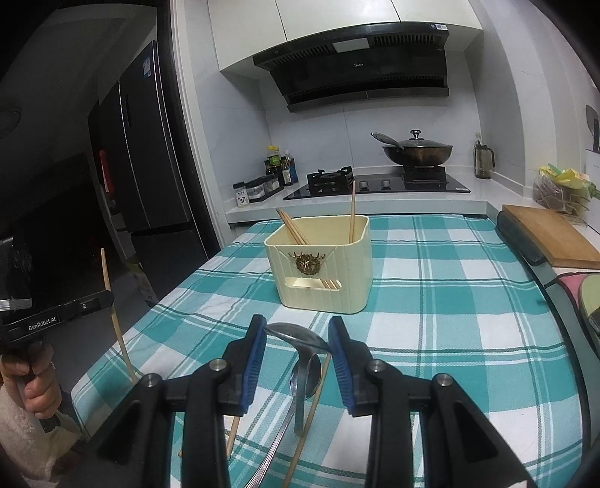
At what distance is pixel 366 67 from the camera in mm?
764

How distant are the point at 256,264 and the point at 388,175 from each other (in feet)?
2.77

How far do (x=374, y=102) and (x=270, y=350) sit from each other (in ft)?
4.14

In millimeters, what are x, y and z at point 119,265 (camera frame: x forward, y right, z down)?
(3107, -3038, 106)

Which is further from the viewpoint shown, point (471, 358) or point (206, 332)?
point (206, 332)

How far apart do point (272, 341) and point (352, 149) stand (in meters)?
1.17

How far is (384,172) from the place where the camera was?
1.14 m

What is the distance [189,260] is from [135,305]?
1542 mm

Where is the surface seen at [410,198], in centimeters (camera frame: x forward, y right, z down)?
(65.5, 36.6, -19.5)

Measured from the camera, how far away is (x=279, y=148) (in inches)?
52.01

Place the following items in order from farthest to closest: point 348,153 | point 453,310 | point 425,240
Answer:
point 348,153 > point 425,240 > point 453,310

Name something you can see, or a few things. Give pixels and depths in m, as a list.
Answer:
- spoon (296, 336): 0.100 m

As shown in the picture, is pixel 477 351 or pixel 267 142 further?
pixel 267 142

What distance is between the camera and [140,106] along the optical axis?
0.79 meters

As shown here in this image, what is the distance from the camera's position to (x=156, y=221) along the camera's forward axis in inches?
44.96

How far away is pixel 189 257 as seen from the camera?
1.13m

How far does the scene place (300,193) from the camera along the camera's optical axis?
975mm

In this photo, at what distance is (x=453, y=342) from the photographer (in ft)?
0.82
